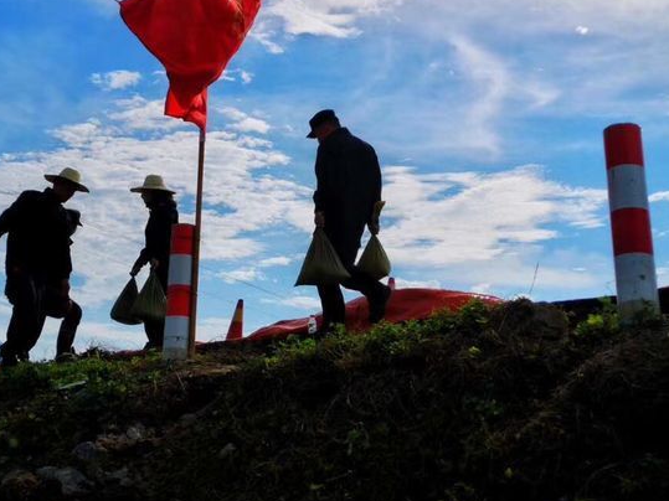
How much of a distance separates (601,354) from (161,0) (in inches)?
196

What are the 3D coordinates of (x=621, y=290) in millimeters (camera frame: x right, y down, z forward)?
(1532, 210, 4464)

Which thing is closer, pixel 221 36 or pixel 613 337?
pixel 613 337

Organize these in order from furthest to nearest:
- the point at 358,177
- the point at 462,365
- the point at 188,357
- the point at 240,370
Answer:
the point at 358,177, the point at 188,357, the point at 240,370, the point at 462,365

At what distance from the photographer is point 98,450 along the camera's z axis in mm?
4353

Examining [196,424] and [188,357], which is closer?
[196,424]

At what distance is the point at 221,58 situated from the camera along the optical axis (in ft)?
23.3

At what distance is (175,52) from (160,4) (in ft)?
1.51

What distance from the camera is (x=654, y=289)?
4378 millimetres

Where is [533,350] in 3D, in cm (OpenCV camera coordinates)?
(96, 48, 407)

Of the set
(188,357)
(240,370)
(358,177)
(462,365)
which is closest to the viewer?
(462,365)

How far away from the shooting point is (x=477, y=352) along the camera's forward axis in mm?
4148

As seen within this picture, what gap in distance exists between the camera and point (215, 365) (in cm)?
551

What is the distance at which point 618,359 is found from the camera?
11.9ft

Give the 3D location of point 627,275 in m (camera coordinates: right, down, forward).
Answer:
(1.56, 0.13, 4.46)

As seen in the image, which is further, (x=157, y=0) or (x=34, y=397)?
(x=157, y=0)

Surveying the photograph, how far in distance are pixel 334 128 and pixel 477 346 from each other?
3.64m

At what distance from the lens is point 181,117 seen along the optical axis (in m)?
6.99

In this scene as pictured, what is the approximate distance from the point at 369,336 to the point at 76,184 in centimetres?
493

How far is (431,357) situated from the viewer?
4230mm

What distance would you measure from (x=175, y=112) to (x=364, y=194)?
5.91ft

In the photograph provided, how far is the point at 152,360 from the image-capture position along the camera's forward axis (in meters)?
6.23

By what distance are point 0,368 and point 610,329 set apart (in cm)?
510
